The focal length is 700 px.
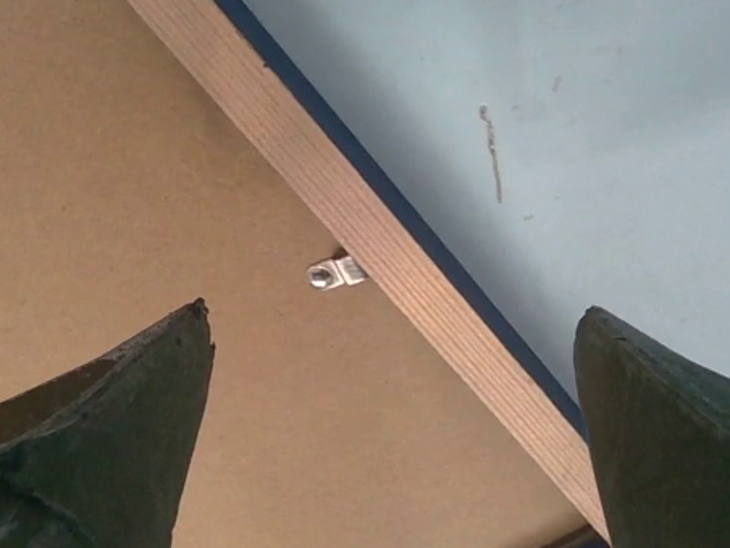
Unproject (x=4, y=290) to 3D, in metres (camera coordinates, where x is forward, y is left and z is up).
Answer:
(0.200, 0.101, -0.004)

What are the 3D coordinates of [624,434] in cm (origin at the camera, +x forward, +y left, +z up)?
(11.8, -4.4, -2.7)

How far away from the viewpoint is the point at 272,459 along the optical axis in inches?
8.67

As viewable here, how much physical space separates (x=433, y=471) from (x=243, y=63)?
13.2 centimetres

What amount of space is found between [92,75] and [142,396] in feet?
0.312

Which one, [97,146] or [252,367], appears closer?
[97,146]

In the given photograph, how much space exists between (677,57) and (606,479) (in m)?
0.097

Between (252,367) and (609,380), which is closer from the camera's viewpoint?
(609,380)

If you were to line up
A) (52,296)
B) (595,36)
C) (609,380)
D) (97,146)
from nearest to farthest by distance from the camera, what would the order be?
1. (609,380)
2. (595,36)
3. (97,146)
4. (52,296)

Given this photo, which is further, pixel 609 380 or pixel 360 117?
pixel 360 117

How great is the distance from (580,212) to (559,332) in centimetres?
3.6

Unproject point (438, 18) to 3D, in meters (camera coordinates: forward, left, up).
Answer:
(0.157, -0.017, 0.059)

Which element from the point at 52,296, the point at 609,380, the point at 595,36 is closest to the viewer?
the point at 609,380

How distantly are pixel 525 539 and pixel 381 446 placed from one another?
0.058 meters

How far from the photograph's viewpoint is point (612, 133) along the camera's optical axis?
0.543 feet

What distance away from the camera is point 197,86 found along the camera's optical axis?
0.168 m

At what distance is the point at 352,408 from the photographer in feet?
0.685

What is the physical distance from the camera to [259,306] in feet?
0.643

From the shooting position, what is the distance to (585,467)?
0.658 ft

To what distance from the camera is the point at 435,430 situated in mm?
210

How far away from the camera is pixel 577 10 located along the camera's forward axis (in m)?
0.153

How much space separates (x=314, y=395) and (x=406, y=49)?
0.338ft

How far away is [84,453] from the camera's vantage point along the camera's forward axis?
92 mm
